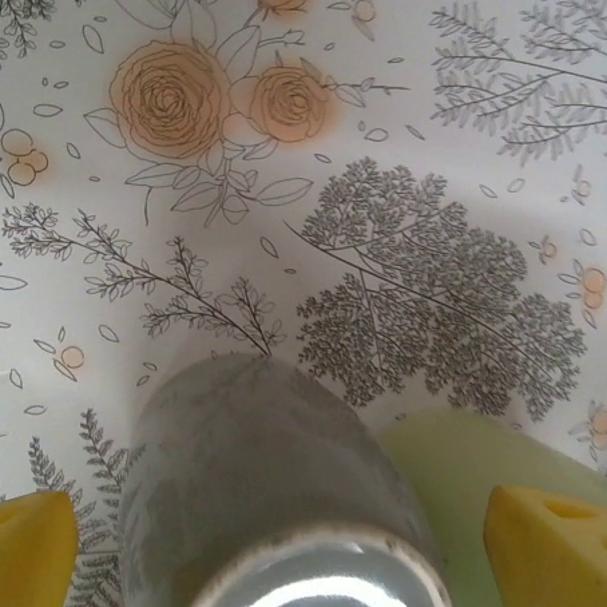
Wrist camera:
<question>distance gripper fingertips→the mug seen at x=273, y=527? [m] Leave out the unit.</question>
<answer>0.005</answer>
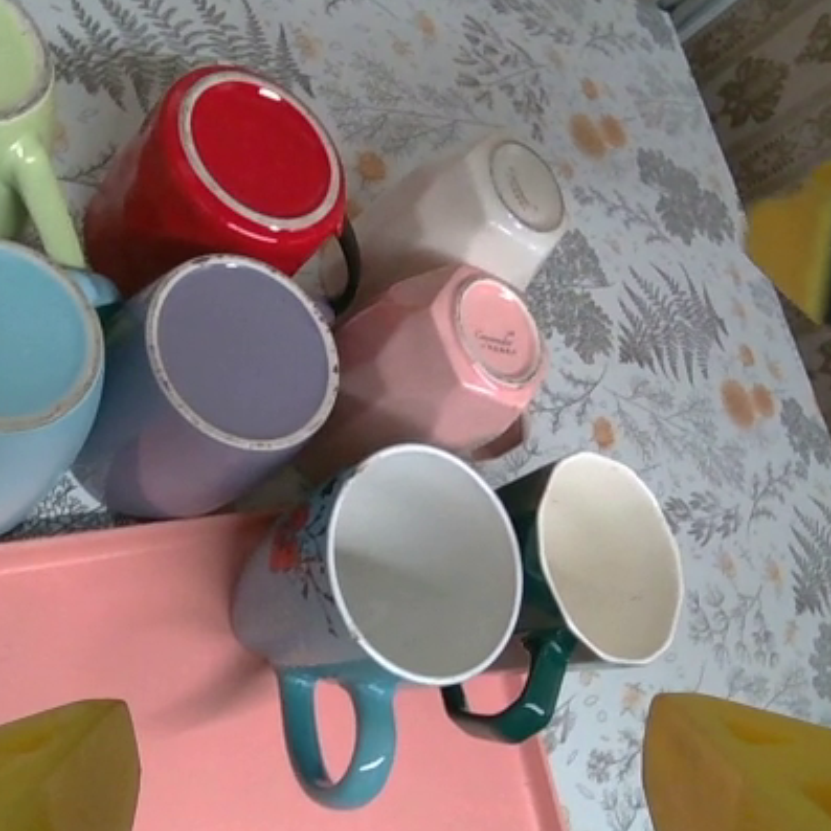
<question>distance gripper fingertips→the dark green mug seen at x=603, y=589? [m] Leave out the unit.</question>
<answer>0.278</answer>
